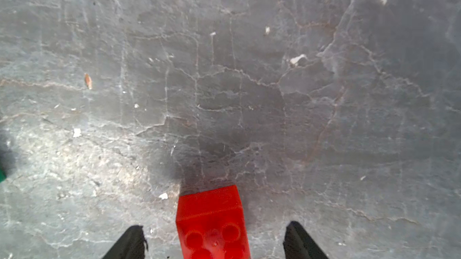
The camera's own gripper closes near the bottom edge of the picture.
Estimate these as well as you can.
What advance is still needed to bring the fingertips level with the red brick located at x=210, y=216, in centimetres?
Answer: 0.9 centimetres
